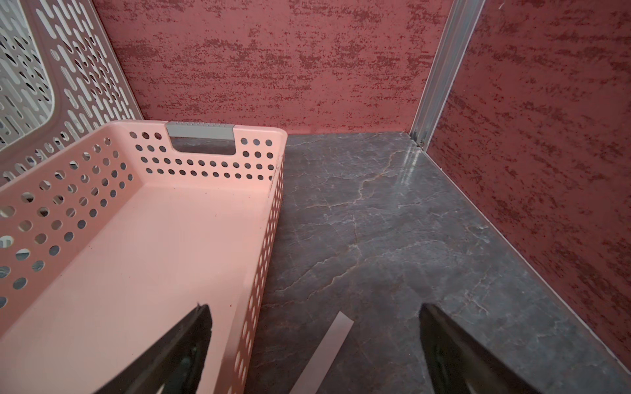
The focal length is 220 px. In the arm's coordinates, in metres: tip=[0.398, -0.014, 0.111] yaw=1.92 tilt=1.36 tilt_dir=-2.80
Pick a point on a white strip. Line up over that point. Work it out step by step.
White strip: at (327, 347)
Spot straight below the gripper: (316, 388)
Offset right in the image ≈ 0.009 m
Offset up in the image ≈ 0.023 m
Image right, in the arm's axes = (cos(yaw), sin(yaw)) = (cos(1.92), sin(1.92)) = (-0.342, 0.940)
Image up, in the arm's axes = (-sin(yaw), cos(yaw)) = (-0.940, -0.342)
Move = offset right × image right + offset up × image up = 0.009 × (-0.342, 0.940) + 0.023 × (-0.940, -0.342) = (-0.025, 0.001) m
Target = tip + move = (0.398, -0.014) + (-0.025, 0.001) = (0.373, -0.013) m
Length of the move = √((-0.025)² + 0.001²) = 0.025 m
Lined up before the move (within 0.02 m)? 0.025 ≥ 0.02, so no
